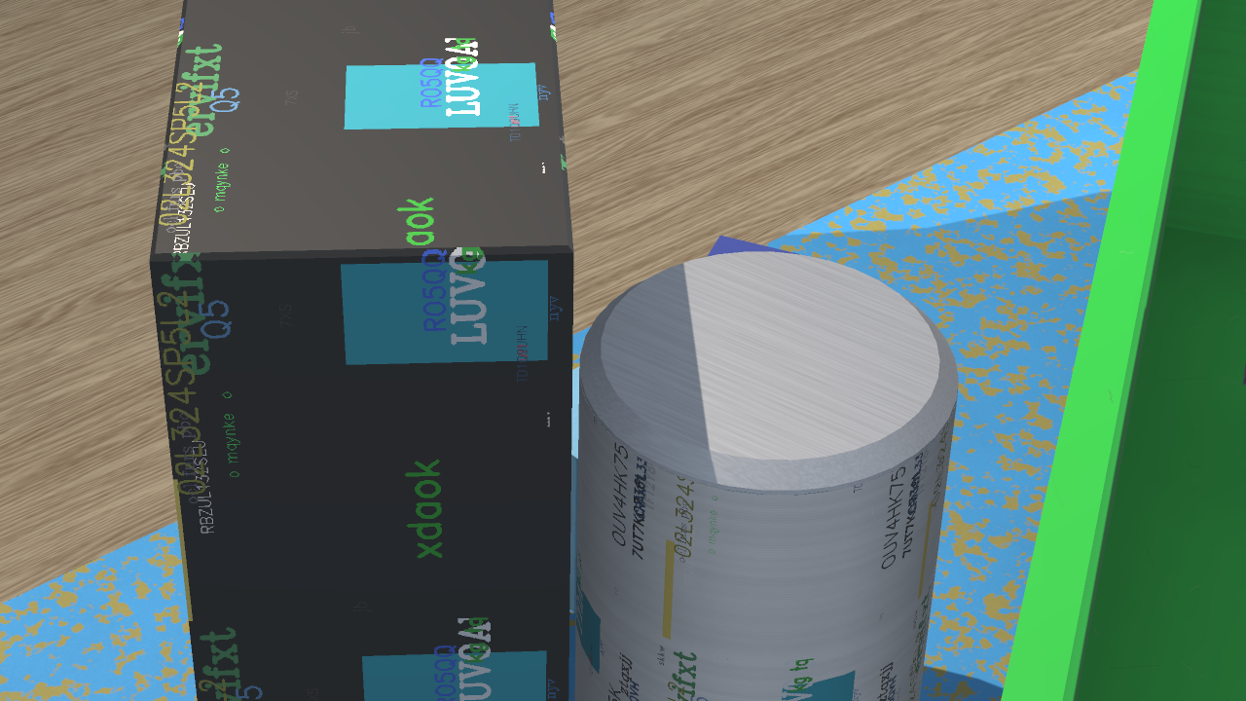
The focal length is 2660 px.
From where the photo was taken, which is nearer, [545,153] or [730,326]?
[545,153]

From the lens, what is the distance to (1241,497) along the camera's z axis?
0.65 meters

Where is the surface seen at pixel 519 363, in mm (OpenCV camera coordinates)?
(-15, 2, 388)

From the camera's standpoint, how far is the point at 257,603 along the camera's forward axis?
0.41 meters

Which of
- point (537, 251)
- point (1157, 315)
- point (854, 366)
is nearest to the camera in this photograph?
point (537, 251)

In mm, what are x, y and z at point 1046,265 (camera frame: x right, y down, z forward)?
(116, -23, 730)

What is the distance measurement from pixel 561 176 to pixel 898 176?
158.0 centimetres

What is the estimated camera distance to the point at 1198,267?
2.381 feet

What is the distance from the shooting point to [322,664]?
42.3 centimetres

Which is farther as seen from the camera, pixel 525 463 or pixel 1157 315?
pixel 1157 315

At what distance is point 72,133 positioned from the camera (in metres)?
1.98

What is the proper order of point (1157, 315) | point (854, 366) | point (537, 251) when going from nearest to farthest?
point (537, 251) < point (854, 366) < point (1157, 315)

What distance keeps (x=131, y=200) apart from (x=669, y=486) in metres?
1.46

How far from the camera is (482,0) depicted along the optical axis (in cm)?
42.9

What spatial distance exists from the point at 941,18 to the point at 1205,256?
4.683 ft

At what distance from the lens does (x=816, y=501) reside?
1.620ft

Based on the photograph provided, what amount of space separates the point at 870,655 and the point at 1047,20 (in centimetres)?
166.5

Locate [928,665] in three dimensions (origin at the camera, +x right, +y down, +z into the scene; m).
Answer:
(0.069, 0.072, 0.606)

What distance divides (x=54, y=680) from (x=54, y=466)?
43.43 inches

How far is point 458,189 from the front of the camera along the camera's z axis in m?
0.39

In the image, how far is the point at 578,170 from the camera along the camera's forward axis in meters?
1.95

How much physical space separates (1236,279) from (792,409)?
25.8cm

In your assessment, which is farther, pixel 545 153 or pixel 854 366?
pixel 854 366
